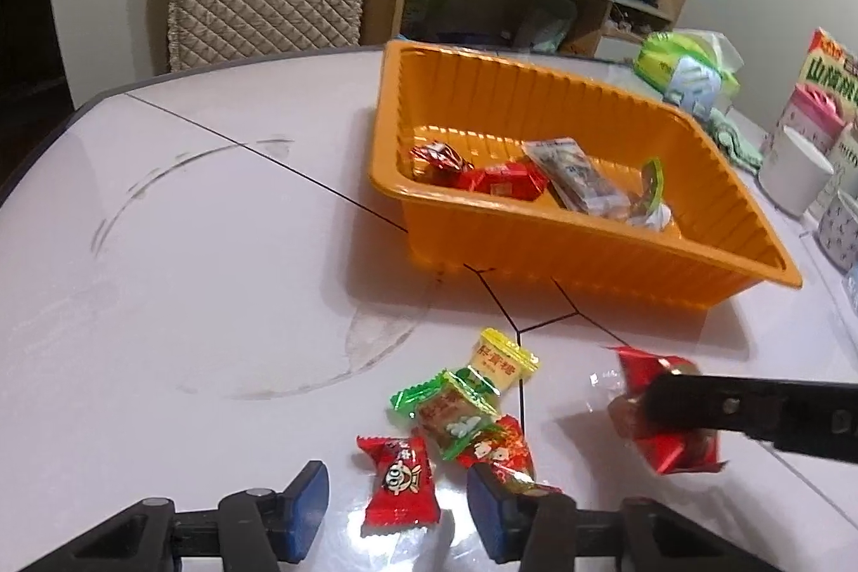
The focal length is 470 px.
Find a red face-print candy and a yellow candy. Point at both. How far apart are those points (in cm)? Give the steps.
Red face-print candy: at (399, 486), depth ≈ 17.4 cm
Yellow candy: at (502, 361), depth ≈ 21.8 cm
Difference across the image ≈ 6.7 cm
Depth difference = 21.8 − 17.4 = 4.4 cm
Straight-line distance = √(difference across the image² + depth difference²) = √(6.7² + 4.4²) = 8.0 cm
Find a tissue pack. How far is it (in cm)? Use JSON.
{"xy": [686, 63], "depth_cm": 40.7}
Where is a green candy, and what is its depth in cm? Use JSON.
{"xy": [453, 413], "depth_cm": 19.4}
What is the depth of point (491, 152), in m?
0.344
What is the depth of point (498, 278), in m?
0.268
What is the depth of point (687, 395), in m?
0.145
